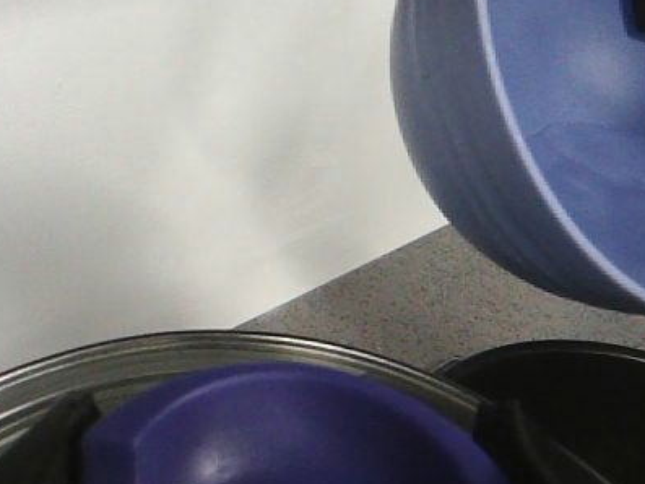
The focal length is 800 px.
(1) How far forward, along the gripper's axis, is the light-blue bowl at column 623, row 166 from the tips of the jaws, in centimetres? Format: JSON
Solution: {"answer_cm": 14.2}
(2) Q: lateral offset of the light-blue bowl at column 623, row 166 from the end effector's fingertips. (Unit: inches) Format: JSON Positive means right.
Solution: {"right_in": 4.2}
